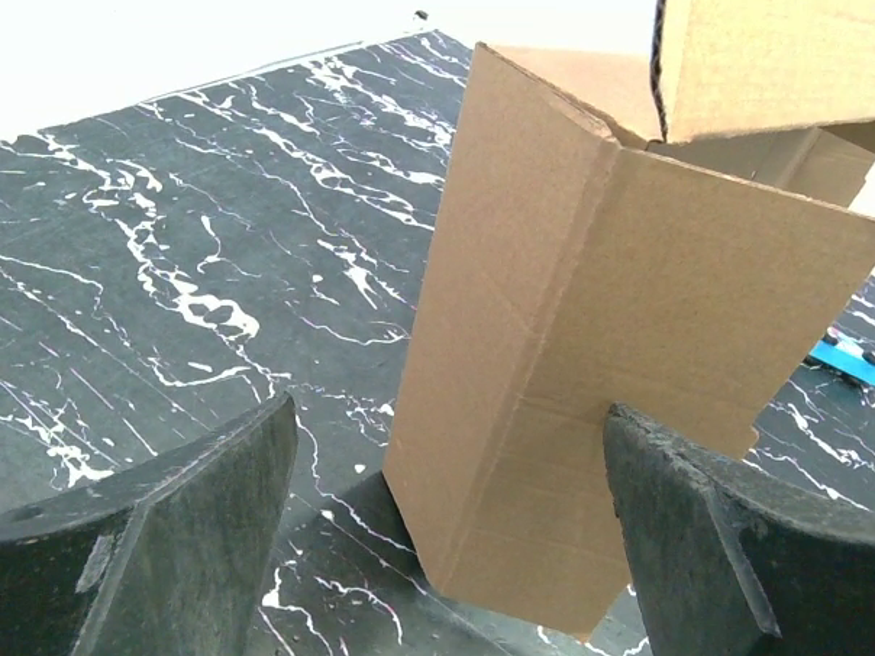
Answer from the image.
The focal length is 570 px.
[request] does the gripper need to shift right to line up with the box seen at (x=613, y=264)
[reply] yes
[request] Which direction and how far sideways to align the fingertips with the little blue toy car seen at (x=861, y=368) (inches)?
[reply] right: 12.5 in
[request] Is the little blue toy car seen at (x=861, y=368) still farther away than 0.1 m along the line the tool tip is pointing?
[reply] yes
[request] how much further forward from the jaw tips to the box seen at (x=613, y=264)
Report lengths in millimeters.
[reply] 9 mm
